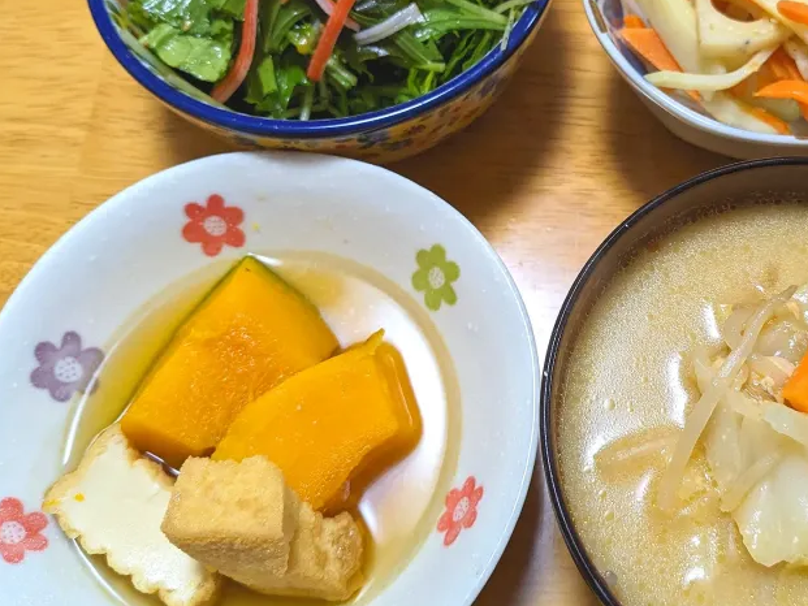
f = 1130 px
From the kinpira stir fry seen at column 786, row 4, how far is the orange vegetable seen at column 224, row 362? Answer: around 16.1 centimeters
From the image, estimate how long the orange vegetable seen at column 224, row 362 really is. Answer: around 5.3 centimeters
